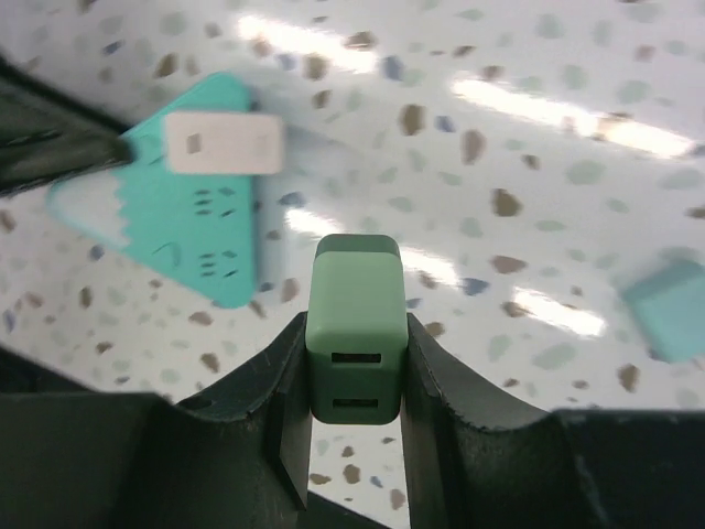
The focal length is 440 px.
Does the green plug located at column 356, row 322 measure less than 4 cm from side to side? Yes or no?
Yes.
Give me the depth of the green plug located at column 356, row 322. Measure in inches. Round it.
4 in.
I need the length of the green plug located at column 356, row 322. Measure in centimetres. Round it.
6 cm.
